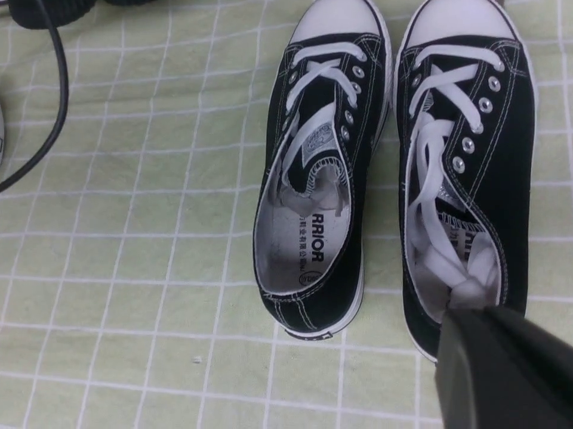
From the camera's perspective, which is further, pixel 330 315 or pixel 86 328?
pixel 86 328

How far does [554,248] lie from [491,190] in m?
0.068

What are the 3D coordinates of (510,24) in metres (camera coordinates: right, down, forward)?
(0.154, -0.131, 0.385)

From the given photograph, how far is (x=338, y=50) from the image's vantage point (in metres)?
0.388

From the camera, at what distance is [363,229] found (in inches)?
15.52

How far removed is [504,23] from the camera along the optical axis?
382 mm

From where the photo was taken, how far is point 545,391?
82 mm

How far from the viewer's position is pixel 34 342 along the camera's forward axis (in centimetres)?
43.1

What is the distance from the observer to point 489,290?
303 millimetres

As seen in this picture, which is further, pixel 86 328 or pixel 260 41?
pixel 260 41

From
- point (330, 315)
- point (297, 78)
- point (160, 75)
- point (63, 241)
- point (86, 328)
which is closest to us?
point (330, 315)

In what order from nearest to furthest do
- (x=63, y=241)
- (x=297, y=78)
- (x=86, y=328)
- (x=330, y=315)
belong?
(x=330, y=315), (x=297, y=78), (x=86, y=328), (x=63, y=241)

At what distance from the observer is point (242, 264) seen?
0.408 m

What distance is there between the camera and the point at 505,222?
0.318m

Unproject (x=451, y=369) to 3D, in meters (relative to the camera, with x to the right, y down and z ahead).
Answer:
(0.028, 0.026, 0.093)

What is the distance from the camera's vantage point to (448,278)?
1.061ft

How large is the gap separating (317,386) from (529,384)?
288 mm

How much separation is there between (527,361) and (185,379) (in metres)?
0.329

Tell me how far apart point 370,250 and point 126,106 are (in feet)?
0.897

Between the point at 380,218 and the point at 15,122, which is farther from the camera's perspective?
the point at 15,122

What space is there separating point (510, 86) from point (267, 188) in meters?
0.172

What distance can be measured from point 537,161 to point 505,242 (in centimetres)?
10.2

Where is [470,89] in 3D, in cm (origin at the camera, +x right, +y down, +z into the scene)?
(11.5, -7.9, 34.8)
